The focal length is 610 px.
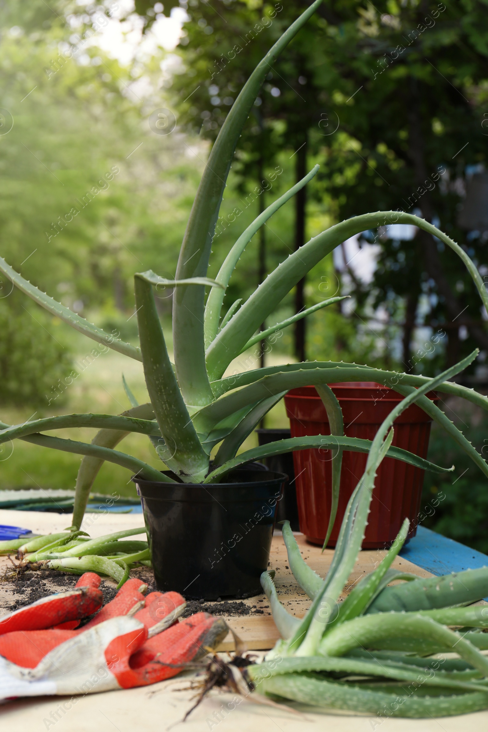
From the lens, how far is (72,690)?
50cm

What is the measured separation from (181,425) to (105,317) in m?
8.86

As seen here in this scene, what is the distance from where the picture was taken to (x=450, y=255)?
2520mm

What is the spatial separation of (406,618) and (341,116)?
1.97m

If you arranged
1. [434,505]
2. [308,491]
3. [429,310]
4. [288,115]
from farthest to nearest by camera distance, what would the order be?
[429,310]
[288,115]
[434,505]
[308,491]

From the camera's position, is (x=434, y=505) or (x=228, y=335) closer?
(x=228, y=335)

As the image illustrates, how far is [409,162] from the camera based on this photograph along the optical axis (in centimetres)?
253

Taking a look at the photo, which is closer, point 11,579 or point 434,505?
point 11,579

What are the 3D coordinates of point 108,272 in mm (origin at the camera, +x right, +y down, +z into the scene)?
(-2319, -1608, 10383)

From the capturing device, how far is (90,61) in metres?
4.54

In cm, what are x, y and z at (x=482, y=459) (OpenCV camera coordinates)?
(27, 11, 69)

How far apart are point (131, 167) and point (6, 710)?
1043 cm

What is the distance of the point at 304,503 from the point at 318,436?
0.93ft

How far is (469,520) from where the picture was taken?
206 centimetres

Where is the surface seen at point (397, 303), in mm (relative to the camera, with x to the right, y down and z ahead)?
(797, -325, 3139)

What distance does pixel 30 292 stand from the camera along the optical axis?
80 centimetres

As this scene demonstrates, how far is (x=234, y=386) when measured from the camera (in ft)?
2.58

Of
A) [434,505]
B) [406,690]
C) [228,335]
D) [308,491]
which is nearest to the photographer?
[406,690]

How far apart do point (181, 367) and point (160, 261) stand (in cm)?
801

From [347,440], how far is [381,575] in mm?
224

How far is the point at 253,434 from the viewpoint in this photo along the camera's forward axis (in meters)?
3.47

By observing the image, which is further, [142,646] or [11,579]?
[11,579]

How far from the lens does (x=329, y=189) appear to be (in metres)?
2.64
